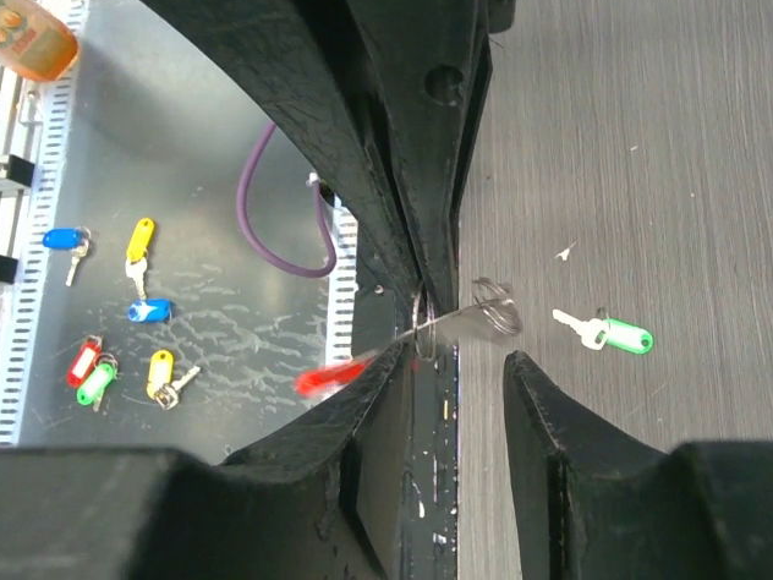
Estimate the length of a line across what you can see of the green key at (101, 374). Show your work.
True span ≈ 5.4 cm
Endpoints: (82, 404), (113, 358)
Apparent span = √((113 − 82)² + (404 − 358)²) = 55 px
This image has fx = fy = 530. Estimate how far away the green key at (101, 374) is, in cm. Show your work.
Distance from the camera = focal length × true span ÷ apparent span = 530 × 5.4 ÷ 55 = 52.0 cm
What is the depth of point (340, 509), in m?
0.061
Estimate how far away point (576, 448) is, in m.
0.076
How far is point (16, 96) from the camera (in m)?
0.634
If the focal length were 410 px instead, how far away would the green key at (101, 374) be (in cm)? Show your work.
Distance from the camera = focal length × true span ÷ apparent span = 410 × 5.4 ÷ 55 = 40.3 cm
